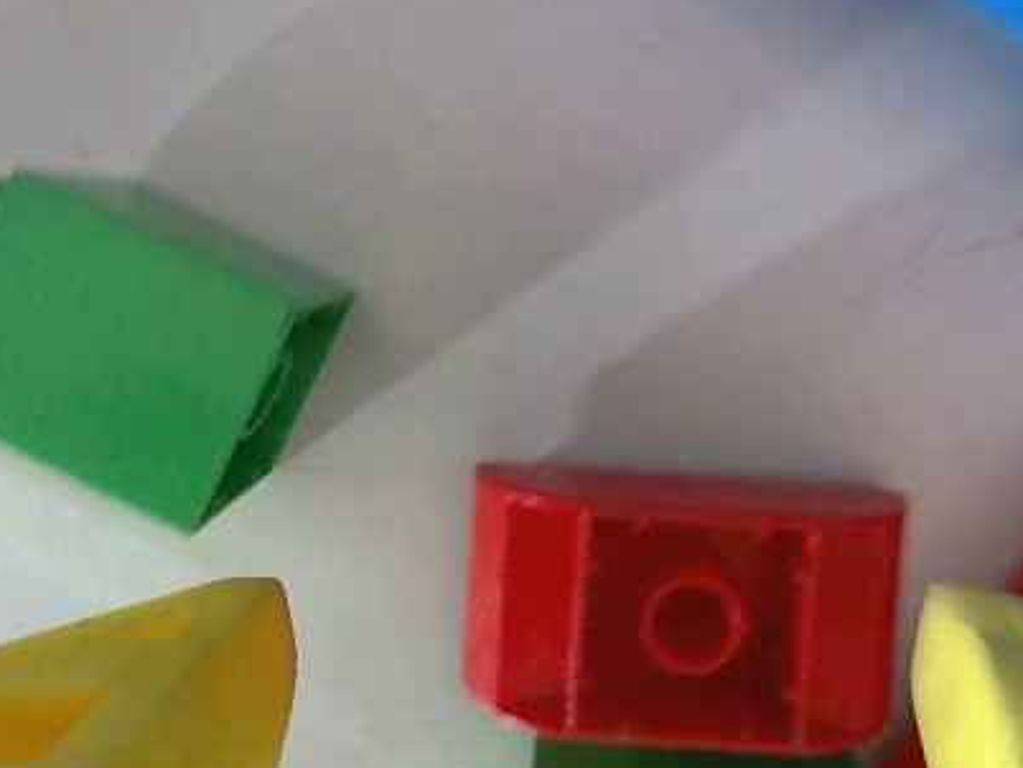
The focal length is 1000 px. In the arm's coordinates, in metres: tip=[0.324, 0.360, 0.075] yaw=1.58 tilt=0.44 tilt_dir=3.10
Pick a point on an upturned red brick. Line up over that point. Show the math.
Upturned red brick: at (688, 609)
Going straight down, the gripper lands at: (598, 518)
Gap right in the picture ~ 0.013 m
Gap up in the picture ~ -0.014 m
Picture right, in the arm's axes = (cos(yaw), sin(yaw)) = (cos(1.58), sin(1.58)) = (-0.009, 1.000)
Picture up, in the arm's axes = (-sin(yaw), cos(yaw)) = (-1.000, -0.009)
Move = gap right * picture right + gap up * picture up = 0.013 * (-0.009, 1.000) + (-0.014) * (-1.000, -0.009) = (0.014, 0.013) m
Target = tip + move = (0.324, 0.360) + (0.014, 0.013) = (0.338, 0.373) m
Distance to move = sqrt(0.014**2 + 0.013**2) = 0.019 m
Lined up to begin with (within 0.02 m)? 0.019 < 0.02, so yes
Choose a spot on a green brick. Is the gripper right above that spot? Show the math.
Green brick: at (128, 347)
Going straight down, the gripper lands at: (598, 518)
Gap right in the picture ~ -0.058 m
Gap up in the picture ~ 0.024 m
Picture right, in the arm's axes = (cos(yaw), sin(yaw)) = (cos(1.58), sin(1.58)) = (-0.009, 1.000)
Picture up, in the arm's axes = (-sin(yaw), cos(yaw)) = (-1.000, -0.009)
Move = gap right * picture right + gap up * picture up = -0.058 * (-0.009, 1.000) + 0.024 * (-1.000, -0.009) = (-0.023, -0.058) m
Target = tip + move = (0.324, 0.360) + (-0.023, -0.058) = (0.301, 0.302) m
Distance to move = sqrt((-0.023)**2 + (-0.058)**2) = 0.062 m
Lined up (within 0.02 m)? 0.062 >= 0.02, so no
